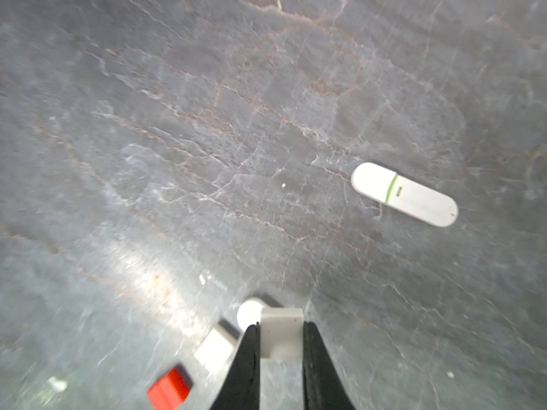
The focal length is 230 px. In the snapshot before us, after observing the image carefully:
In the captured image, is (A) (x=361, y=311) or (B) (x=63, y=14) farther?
(B) (x=63, y=14)

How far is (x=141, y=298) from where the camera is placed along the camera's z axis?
0.465ft

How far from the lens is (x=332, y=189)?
0.136 meters

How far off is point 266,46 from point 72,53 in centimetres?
12.8

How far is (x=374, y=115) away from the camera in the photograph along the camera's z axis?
5.39 inches

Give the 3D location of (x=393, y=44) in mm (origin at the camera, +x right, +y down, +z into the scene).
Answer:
(74, -92, 138)

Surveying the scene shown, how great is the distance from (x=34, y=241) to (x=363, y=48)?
9.25 inches

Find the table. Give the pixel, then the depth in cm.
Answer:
[137,142], 14.7 cm

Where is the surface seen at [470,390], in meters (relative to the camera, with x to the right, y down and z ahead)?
(0.110, 0.097, 0.125)

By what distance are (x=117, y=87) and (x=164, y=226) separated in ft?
0.292

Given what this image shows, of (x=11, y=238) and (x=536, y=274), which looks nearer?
(x=536, y=274)

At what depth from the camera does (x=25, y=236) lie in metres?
0.150

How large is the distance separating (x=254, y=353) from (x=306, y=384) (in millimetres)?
25

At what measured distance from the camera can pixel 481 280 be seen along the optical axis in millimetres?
127

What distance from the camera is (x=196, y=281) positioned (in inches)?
5.50

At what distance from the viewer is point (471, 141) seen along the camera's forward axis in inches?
5.19

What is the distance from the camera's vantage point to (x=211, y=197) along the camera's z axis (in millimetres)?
142

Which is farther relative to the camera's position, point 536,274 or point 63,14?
point 63,14
